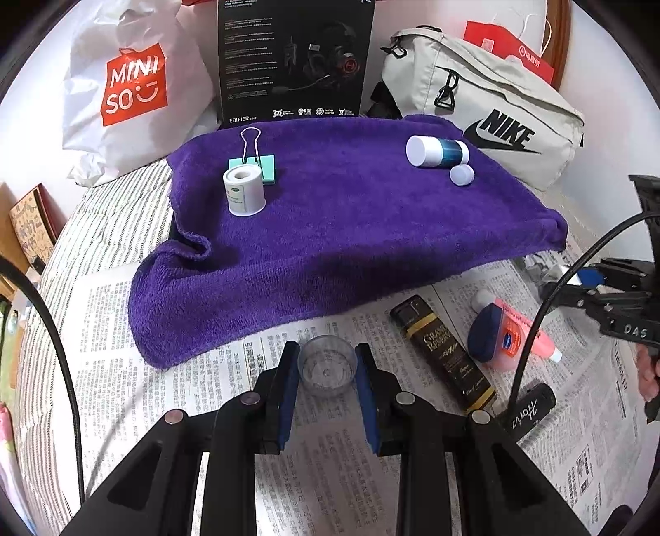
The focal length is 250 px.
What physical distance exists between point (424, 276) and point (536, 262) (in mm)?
152

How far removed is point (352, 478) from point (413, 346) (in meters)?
0.077

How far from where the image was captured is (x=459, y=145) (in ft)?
0.772

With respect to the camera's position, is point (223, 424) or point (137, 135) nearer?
point (223, 424)

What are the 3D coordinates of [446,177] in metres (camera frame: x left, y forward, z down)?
(-0.133, 0.241, -0.122)

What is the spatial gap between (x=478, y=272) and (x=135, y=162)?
1.302 feet

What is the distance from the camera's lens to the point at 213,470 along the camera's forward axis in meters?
0.045

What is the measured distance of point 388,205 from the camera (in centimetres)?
19.7

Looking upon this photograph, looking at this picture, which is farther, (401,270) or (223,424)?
(401,270)

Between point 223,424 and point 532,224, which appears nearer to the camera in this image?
point 223,424

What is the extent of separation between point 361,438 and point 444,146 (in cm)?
28.2

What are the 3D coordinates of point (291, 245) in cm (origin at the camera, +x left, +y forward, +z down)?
(2.3, 16.4, -2.7)

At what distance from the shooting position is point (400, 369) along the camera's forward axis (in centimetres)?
12.4

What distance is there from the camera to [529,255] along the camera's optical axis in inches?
7.43

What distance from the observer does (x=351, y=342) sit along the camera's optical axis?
0.133 metres

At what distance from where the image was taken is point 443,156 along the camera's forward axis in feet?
0.758

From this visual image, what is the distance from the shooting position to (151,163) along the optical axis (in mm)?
250

